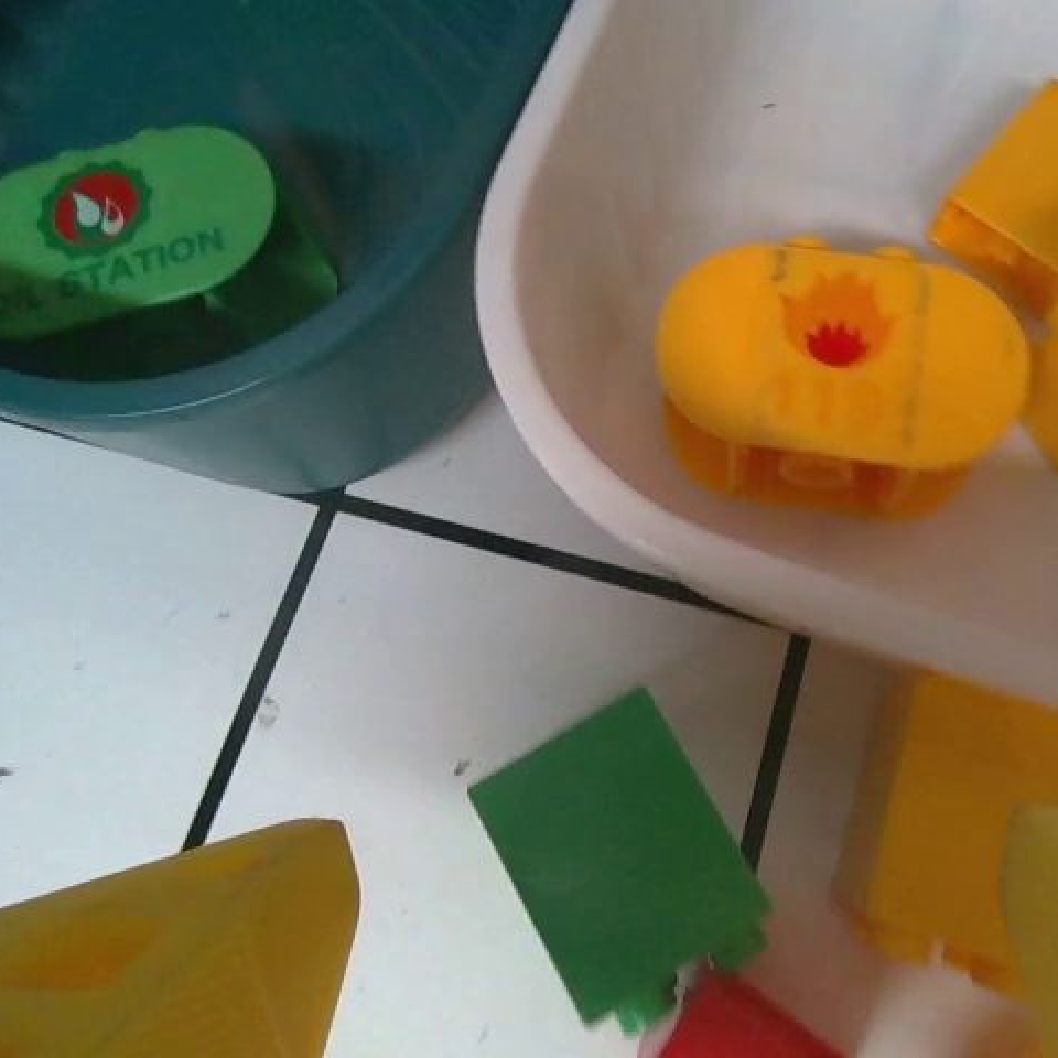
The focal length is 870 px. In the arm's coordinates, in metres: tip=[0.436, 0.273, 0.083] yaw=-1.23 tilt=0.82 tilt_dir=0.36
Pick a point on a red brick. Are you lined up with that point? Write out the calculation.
Red brick: pixel (721, 1026)
Spot straight below the gripper: (679, 859)
Error right in the image ~ 0.005 m
Error up in the image ~ -0.022 m
Image right, in the arm's axes = (cos(yaw), sin(yaw)) = (cos(-1.23), sin(-1.23)) = (0.334, -0.942)
Image up, in the arm's axes = (-sin(yaw), cos(yaw)) = (0.942, 0.334)
Move = error right * image right + error up * image up = 0.005 * (0.334, -0.942) + (-0.022) * (0.942, 0.334) = (-0.019, -0.012) m
Target = tip + move = (0.436, 0.273) + (-0.019, -0.012) = (0.417, 0.261) m
Distance to move = sqrt((-0.019)**2 + (-0.012)**2) = 0.022 m
Lined up (within 0.02 m)? 0.022 >= 0.02, so no
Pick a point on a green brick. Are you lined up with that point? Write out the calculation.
Green brick: pixel (622, 849)
Spot straight below the gripper: (679, 859)
Error right in the image ~ -0.008 m
Error up in the image ~ 0.002 m
Image right, in the arm's axes = (cos(yaw), sin(yaw)) = (cos(-1.23), sin(-1.23)) = (0.334, -0.942)
Image up, in the arm's axes = (-sin(yaw), cos(yaw)) = (0.942, 0.334)
Move = error right * image right + error up * image up = -0.008 * (0.334, -0.942) + 0.002 * (0.942, 0.334) = (-0.001, 0.008) m
Target = tip + move = (0.436, 0.273) + (-0.001, 0.008) = (0.435, 0.281) m
Distance to move = sqrt((-0.001)**2 + 0.008**2) = 0.008 m
Lined up (within 0.02 m)? 0.008 < 0.02, so yes
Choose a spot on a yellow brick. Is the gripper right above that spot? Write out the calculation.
Yellow brick: pixel (973, 805)
Spot straight below the gripper: (679, 859)
Error right in the image ~ 0.044 m
Error up in the image ~ 0.007 m
Image right, in the arm's axes = (cos(yaw), sin(yaw)) = (cos(-1.23), sin(-1.23)) = (0.334, -0.942)
Image up, in the arm's axes = (-sin(yaw), cos(yaw)) = (0.942, 0.334)
Move = error right * image right + error up * image up = 0.044 * (0.334, -0.942) + 0.007 * (0.942, 0.334) = (0.021, -0.039) m
Target = tip + move = (0.436, 0.273) + (0.021, -0.039) = (0.457, 0.234) m
Distance to move = sqrt(0.021**2 + (-0.039)**2) = 0.044 m
Lined up (within 0.02 m)? 0.044 >= 0.02, so no
